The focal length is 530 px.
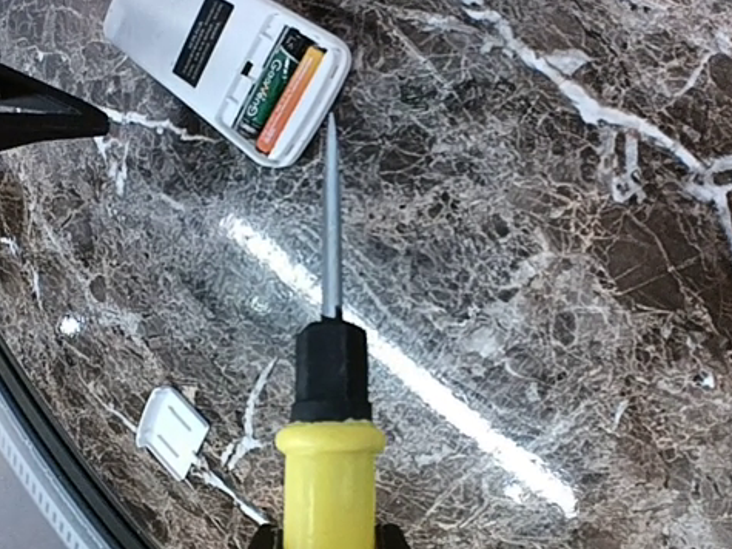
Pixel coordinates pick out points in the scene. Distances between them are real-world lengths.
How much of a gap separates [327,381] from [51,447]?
358mm

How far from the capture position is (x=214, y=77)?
0.19 meters

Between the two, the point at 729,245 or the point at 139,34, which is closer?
the point at 729,245

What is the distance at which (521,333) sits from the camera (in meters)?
0.17

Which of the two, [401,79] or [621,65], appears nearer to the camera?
[621,65]

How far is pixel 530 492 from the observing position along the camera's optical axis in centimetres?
17.5

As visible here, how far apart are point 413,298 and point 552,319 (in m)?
0.05

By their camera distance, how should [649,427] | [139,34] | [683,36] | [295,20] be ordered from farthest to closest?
1. [139,34]
2. [295,20]
3. [649,427]
4. [683,36]

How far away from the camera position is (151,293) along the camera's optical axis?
0.815 feet

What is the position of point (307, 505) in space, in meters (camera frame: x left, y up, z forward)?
(0.009, -0.037, 0.078)

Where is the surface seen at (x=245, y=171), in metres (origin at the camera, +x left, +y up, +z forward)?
(0.049, 0.042, 0.210)

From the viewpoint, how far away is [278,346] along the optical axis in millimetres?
216

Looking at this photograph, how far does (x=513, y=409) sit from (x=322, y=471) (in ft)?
0.37

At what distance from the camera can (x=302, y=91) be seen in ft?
0.58

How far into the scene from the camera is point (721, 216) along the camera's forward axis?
0.13 m

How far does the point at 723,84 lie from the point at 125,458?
1.131 feet

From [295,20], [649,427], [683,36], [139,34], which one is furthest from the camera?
[139,34]

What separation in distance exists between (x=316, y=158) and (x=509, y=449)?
0.418 feet

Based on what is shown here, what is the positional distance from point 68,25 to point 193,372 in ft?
0.71

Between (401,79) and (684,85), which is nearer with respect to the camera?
(684,85)

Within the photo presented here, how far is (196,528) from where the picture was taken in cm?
26.6

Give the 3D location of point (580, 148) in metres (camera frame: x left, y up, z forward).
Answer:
(-0.067, 0.039, 0.152)

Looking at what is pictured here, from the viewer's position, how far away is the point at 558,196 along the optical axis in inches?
6.20
